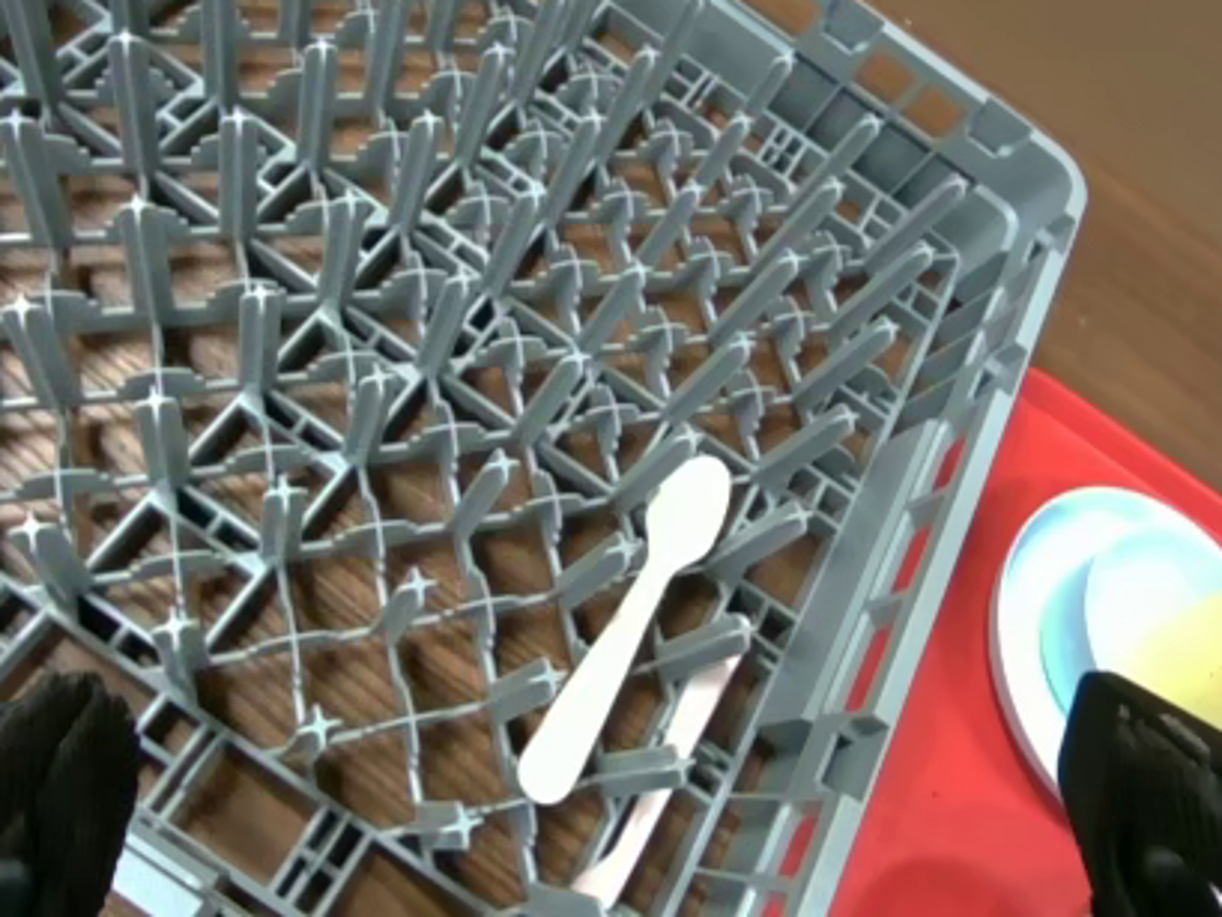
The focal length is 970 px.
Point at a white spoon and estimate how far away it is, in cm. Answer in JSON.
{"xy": [688, 512], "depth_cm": 40.9}
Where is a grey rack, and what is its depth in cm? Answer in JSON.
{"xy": [222, 234], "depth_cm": 42.2}
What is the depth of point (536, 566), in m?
0.414
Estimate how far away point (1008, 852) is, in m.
0.435
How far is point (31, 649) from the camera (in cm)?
33.8
